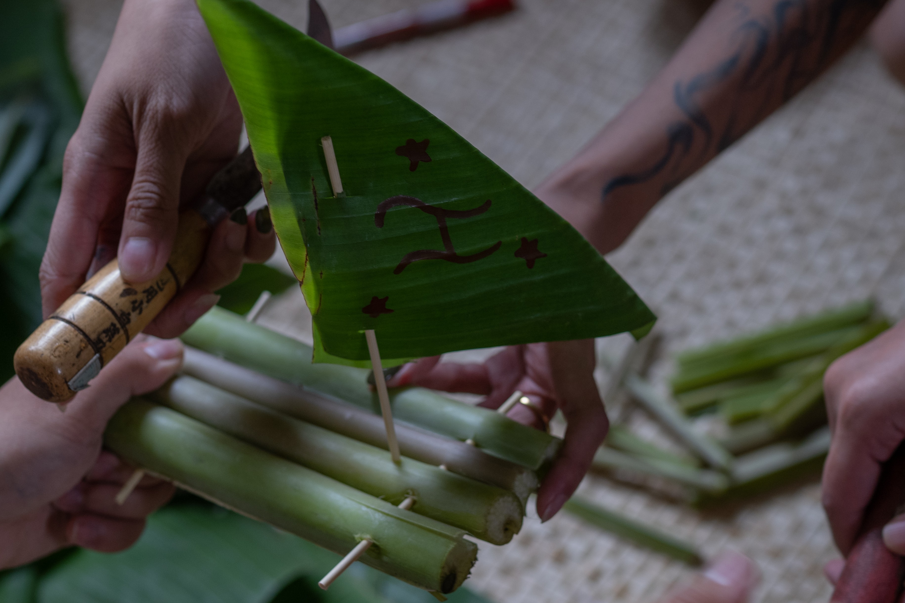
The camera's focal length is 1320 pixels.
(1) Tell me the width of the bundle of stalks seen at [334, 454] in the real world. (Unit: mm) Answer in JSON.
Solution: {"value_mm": 100}
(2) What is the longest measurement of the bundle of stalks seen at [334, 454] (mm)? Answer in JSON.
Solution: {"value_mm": 194}
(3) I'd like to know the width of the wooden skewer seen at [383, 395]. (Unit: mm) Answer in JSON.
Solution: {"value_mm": 4}
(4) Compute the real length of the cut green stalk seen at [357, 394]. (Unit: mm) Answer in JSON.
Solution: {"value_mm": 190}
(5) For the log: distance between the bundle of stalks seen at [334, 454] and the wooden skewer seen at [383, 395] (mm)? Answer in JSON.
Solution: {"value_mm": 50}
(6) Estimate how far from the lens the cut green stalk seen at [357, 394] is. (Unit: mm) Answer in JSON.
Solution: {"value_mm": 651}
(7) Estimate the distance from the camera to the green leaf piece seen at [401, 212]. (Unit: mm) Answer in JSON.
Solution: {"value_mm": 539}
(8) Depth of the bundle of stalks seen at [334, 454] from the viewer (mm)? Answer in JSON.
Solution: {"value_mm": 620}
